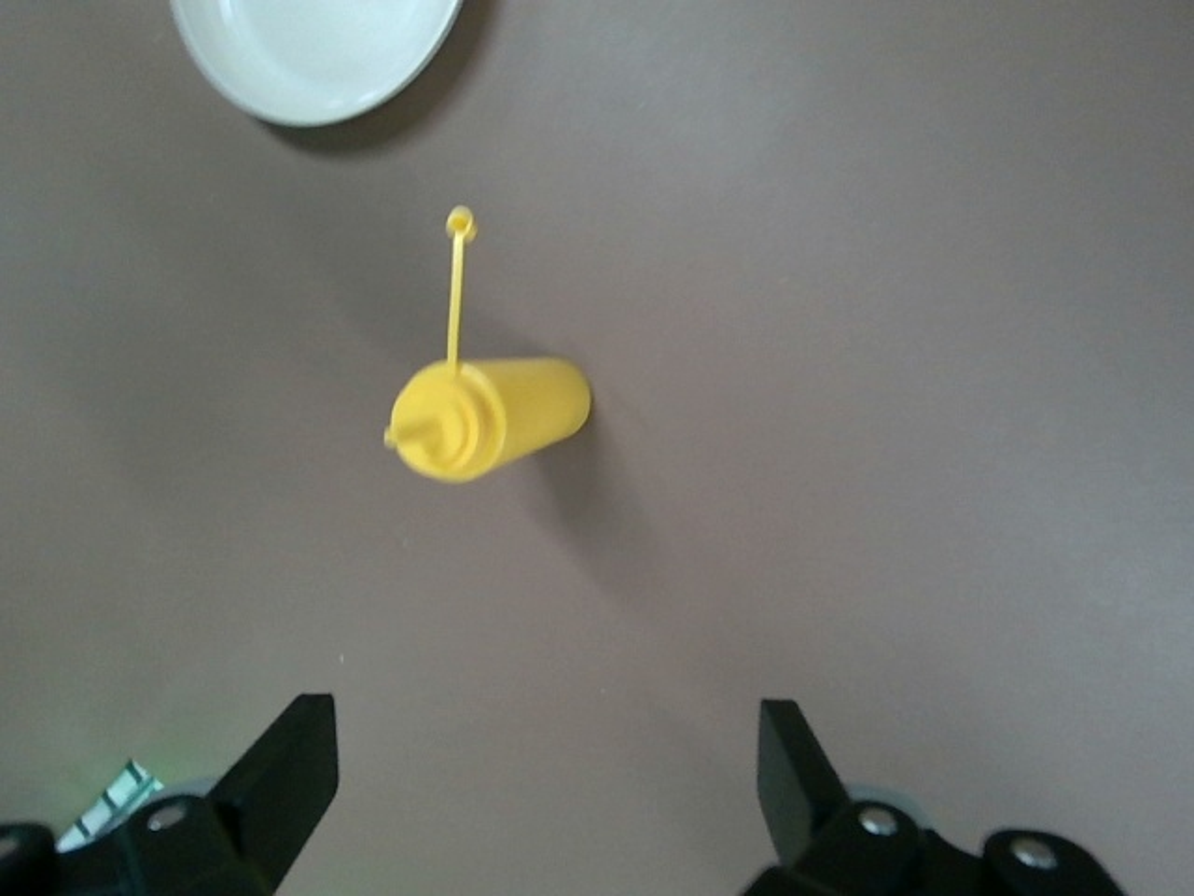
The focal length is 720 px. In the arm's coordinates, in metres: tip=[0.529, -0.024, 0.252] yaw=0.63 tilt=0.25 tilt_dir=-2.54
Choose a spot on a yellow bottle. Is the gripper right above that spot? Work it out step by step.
Yellow bottle: pixel (467, 419)
Spot straight below the gripper: (691, 508)
Error right in the picture ≈ -0.068 m
Error up in the picture ≈ 0.059 m
Picture right, in the arm's axes = (cos(yaw), sin(yaw)) = (cos(0.63), sin(0.63)) = (0.808, 0.589)
Picture up, in the arm's axes = (-sin(yaw), cos(yaw)) = (-0.589, 0.808)
Move = error right × picture right + error up × picture up = -0.068 × (0.808, 0.589) + 0.059 × (-0.589, 0.808) = (-0.090, 0.008) m
Target = tip + move = (0.529, -0.024) + (-0.090, 0.008) = (0.439, -0.016) m
Length of the move = √((-0.090)² + 0.008²) = 0.090 m
Lined up (within 0.02 m)? 0.090 ≥ 0.02, so no
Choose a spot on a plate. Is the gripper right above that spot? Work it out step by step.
Plate: pixel (305, 64)
Spot straight below the gripper: (691, 508)
Error right in the picture ≈ -0.232 m
Error up in the picture ≈ 0.266 m
Picture right, in the arm's axes = (cos(yaw), sin(yaw)) = (cos(0.63), sin(0.63)) = (0.808, 0.589)
Picture up, in the arm's axes = (-sin(yaw), cos(yaw)) = (-0.589, 0.808)
Move = error right × picture right + error up × picture up = -0.232 × (0.808, 0.589) + 0.266 × (-0.589, 0.808) = (-0.344, 0.078) m
Target = tip + move = (0.529, -0.024) + (-0.344, 0.078) = (0.185, 0.054) m
Length of the move = √((-0.344)² + 0.078²) = 0.353 m
Lined up (within 0.02 m)? 0.353 ≥ 0.02, so no
